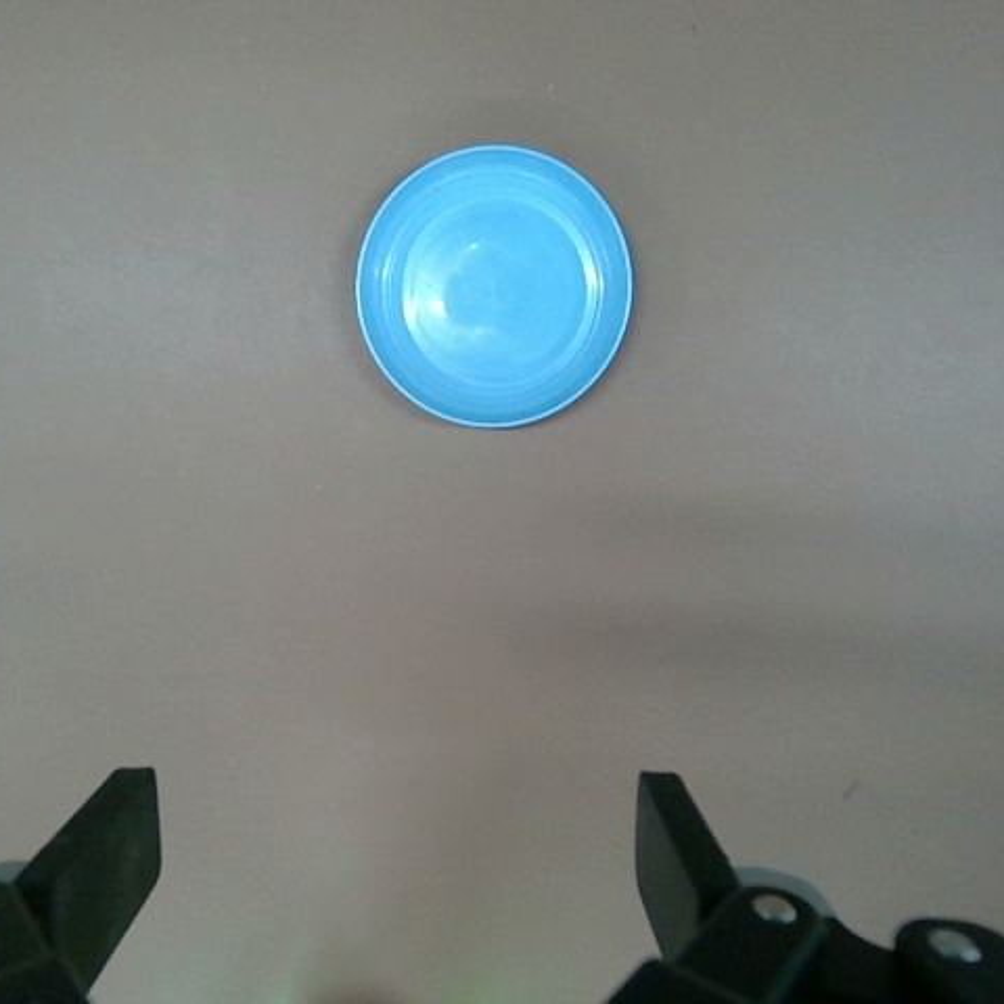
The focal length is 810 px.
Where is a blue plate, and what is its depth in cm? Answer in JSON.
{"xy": [494, 285], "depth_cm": 60.3}
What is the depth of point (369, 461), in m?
0.631
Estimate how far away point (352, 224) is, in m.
0.606
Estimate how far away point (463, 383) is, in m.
0.610
